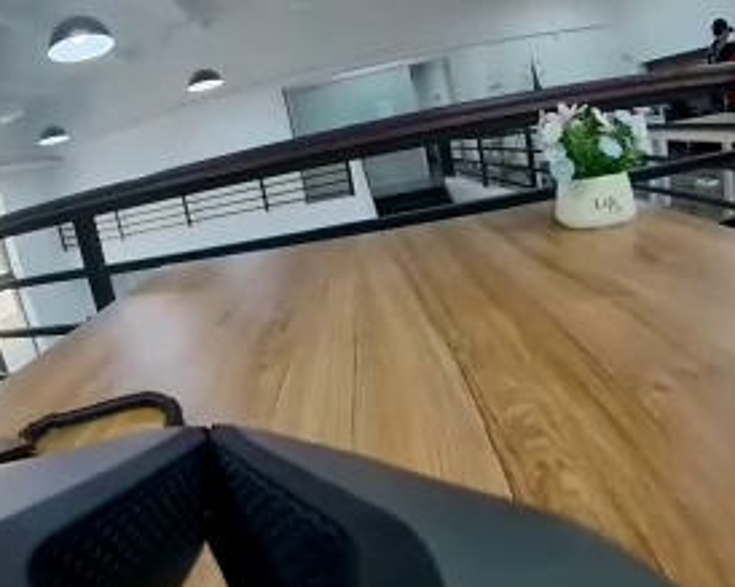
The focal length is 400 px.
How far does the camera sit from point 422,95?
239.72 inches

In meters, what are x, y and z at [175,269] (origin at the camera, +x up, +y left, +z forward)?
(0.046, 0.413, 0.822)

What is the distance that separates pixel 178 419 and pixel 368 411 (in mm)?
159

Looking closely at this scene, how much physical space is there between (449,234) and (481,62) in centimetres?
608.1

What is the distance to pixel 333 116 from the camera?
5.969 m

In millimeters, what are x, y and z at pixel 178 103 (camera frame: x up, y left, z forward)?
(2869, 2685, 5172)

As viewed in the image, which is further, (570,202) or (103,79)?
(103,79)

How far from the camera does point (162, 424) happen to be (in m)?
0.318

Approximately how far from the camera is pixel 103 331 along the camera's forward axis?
0.533 m

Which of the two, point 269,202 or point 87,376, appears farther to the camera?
point 269,202

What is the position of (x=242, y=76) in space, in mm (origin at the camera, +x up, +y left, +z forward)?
(3182, 1653, 5223)

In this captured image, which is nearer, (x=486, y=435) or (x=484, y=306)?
(x=486, y=435)

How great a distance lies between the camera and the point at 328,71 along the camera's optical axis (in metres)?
5.409

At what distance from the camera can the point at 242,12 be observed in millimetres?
4796

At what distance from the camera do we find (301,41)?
517.8 cm

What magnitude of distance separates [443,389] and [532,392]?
0.068 meters

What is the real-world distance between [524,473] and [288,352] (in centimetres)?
25.7

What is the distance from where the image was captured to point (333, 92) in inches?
231.53

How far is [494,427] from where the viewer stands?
30.0cm

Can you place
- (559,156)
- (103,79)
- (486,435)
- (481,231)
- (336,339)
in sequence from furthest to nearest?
(103,79), (481,231), (559,156), (336,339), (486,435)

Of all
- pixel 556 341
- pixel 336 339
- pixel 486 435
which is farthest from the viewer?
pixel 336 339

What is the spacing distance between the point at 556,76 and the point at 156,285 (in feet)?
21.500

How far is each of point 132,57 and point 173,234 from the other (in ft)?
9.473
